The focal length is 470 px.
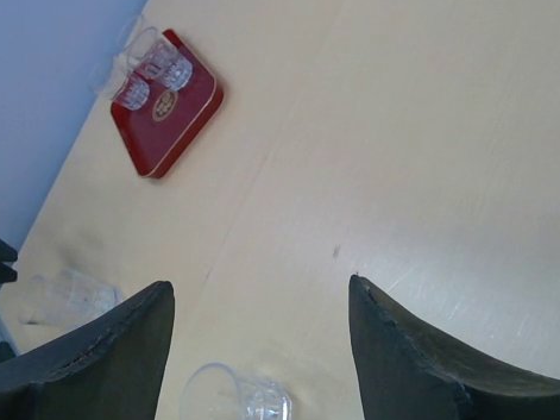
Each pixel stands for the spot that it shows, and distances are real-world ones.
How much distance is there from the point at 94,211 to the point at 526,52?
1.994ft

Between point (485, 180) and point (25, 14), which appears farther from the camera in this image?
point (25, 14)

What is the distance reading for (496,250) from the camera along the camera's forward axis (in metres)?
0.318

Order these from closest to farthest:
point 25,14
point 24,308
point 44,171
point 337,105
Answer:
point 337,105
point 24,308
point 25,14
point 44,171

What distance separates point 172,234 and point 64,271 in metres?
0.231

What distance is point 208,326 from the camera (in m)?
0.468

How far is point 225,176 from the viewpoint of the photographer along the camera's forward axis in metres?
0.541

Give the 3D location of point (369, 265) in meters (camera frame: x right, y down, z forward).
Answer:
(0.071, 0.045, 0.376)

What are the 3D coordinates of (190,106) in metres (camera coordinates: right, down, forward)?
(-0.122, -0.141, 0.647)

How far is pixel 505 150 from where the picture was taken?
1.116ft

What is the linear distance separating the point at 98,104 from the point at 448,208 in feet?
2.377

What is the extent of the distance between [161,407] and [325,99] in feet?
1.165

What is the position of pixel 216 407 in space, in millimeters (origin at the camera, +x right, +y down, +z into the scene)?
(-58, 181, 422)

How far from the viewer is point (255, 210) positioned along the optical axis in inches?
19.18

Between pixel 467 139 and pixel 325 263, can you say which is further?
pixel 325 263

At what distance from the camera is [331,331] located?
376 mm

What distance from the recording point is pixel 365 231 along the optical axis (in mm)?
391

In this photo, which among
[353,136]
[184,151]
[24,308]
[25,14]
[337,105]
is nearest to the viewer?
[353,136]

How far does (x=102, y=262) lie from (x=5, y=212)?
1.131 feet

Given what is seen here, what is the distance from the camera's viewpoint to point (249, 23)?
25.04 inches

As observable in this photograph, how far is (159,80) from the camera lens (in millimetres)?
676

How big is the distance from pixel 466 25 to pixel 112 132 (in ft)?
1.907

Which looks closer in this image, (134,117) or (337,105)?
(337,105)
